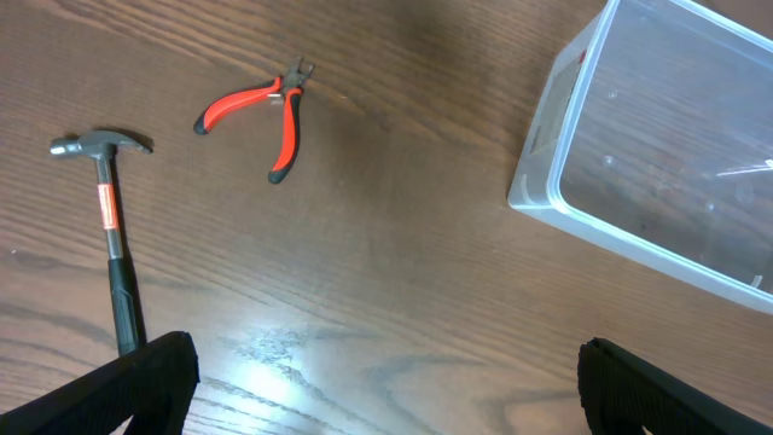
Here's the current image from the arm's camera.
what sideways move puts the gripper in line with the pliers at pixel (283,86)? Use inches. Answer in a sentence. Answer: Lining my fingers up with the pliers at pixel (283,86) takes a sideways move of 3.6 in to the left.
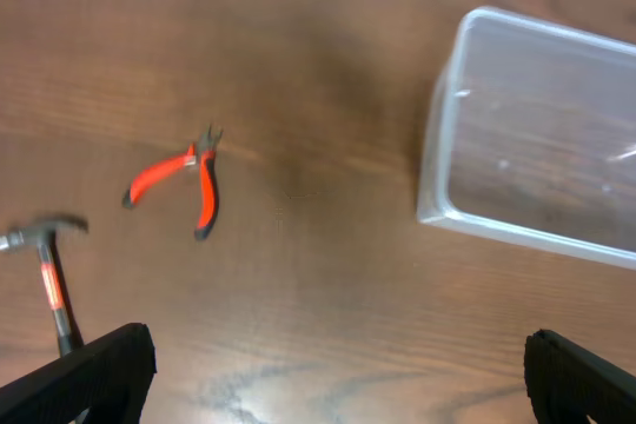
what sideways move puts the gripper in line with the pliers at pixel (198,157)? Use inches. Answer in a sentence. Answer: Lining my fingers up with the pliers at pixel (198,157) takes a sideways move of 5.4 in to the left.
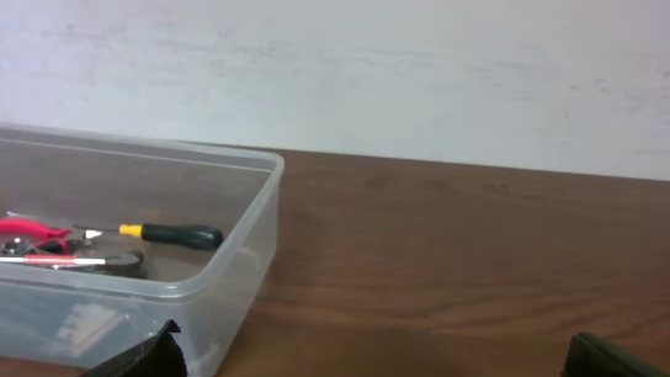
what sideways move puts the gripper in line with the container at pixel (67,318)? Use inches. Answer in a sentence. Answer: Lining my fingers up with the container at pixel (67,318) takes a sideways move of 7.0 in to the left.
